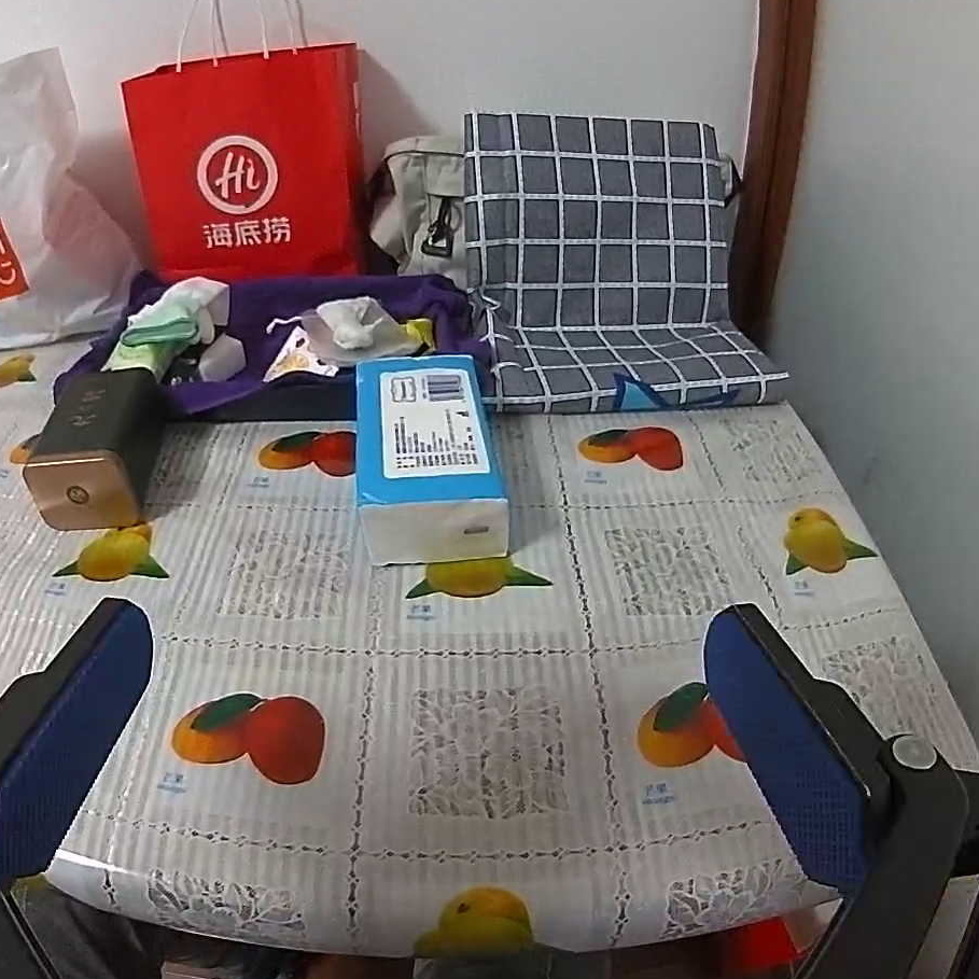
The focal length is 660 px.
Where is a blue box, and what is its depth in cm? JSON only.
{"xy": [430, 489], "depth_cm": 38.7}
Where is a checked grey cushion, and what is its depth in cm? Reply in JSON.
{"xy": [591, 221], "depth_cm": 60.5}
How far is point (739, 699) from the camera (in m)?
0.093
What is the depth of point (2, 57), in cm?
60.7
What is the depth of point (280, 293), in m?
0.683
